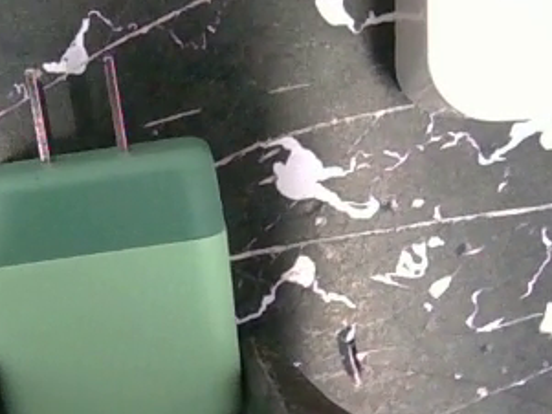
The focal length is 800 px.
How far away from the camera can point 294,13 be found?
144 mm

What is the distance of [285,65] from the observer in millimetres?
146

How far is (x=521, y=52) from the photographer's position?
11.7 centimetres

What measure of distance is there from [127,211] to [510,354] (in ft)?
0.268

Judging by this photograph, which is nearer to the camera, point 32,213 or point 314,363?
point 32,213

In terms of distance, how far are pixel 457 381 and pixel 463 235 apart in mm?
29

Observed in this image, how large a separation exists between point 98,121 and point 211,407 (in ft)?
0.180

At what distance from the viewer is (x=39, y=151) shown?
0.435 ft

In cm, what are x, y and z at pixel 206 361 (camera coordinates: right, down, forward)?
(-1.2, 2.5, 12.8)

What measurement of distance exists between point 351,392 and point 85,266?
0.062m

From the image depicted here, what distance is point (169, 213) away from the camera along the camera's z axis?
0.121m

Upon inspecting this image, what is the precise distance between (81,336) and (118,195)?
24 mm

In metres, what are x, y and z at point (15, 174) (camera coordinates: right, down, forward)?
(-0.040, -0.005, 0.120)

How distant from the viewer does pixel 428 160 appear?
0.495ft

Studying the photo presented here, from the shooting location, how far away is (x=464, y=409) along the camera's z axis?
0.159 metres

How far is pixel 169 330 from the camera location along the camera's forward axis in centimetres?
12.5

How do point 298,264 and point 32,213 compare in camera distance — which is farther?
point 298,264

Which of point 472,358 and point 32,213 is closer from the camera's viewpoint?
point 32,213

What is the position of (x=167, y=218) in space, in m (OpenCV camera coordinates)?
(-0.017, 0.002, 0.121)

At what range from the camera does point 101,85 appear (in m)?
0.142

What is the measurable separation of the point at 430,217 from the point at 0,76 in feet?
0.271
